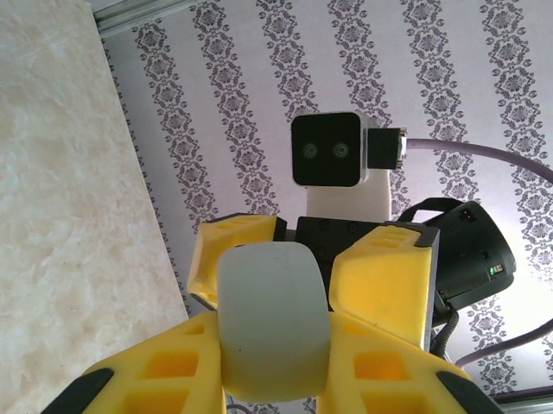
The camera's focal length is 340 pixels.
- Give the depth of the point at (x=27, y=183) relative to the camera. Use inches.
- About 15.8 inches
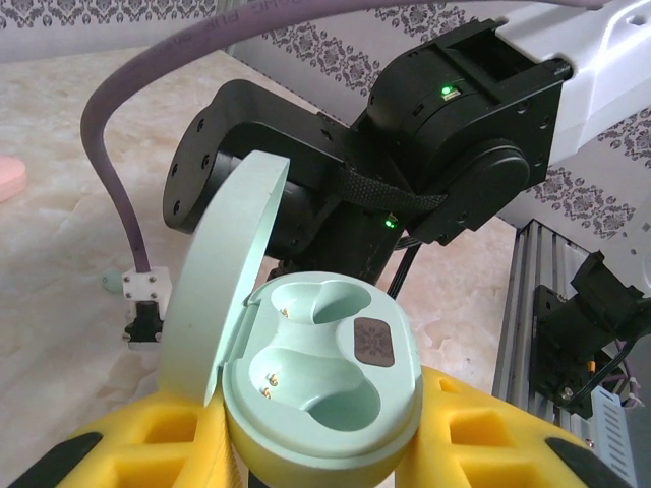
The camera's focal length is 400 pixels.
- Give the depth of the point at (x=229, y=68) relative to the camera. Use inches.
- About 29.1 inches
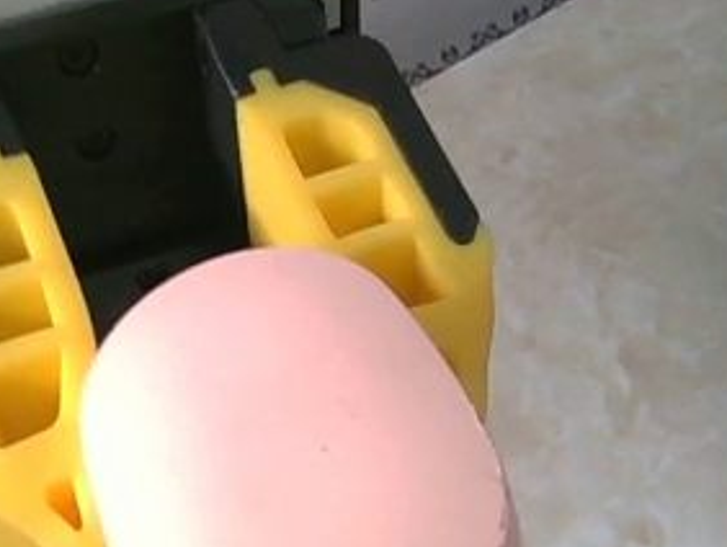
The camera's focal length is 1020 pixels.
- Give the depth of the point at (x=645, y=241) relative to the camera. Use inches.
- About 21.6 inches
